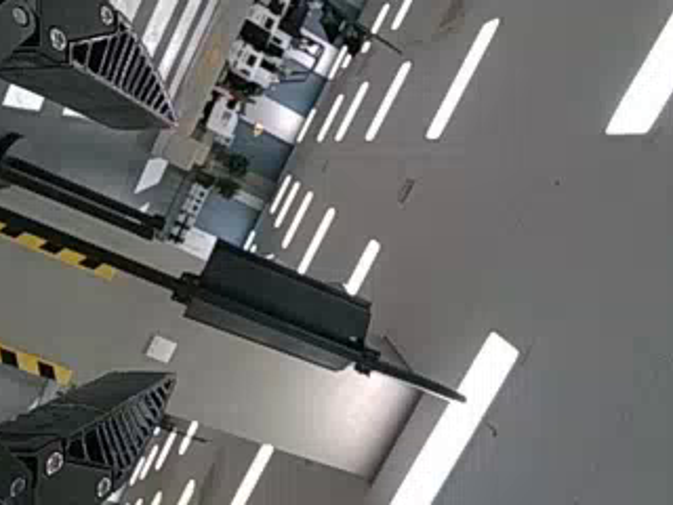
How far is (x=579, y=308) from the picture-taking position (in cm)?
199.9

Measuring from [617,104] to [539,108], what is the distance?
655 millimetres

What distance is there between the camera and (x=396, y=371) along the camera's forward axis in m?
1.855

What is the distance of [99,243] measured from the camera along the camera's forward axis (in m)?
2.249

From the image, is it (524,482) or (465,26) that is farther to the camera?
(465,26)

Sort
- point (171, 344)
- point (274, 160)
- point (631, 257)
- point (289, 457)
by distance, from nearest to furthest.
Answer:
point (631, 257) → point (171, 344) → point (289, 457) → point (274, 160)

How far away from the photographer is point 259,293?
68.69 inches

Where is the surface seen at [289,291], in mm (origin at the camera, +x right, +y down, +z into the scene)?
(-186, 153, 1792)

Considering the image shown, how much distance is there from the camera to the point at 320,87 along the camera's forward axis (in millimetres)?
11502

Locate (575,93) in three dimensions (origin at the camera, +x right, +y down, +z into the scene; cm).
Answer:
(141.4, -94.3, 266.7)

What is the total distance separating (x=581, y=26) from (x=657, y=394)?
2404 mm

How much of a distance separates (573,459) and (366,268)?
290.0 cm

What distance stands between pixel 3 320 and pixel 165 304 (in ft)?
2.472

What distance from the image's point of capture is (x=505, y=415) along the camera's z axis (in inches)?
83.79

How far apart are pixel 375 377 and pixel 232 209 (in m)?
10.330

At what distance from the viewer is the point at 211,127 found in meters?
9.358

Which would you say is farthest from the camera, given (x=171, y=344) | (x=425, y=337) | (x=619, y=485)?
(x=425, y=337)

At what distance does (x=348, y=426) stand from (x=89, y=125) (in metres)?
2.847

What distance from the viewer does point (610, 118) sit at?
2.307m

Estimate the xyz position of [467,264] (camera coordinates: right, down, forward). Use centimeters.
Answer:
(85.2, 7.5, 295.1)

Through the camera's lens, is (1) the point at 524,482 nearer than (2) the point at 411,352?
Yes

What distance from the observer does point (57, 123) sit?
2.837 m
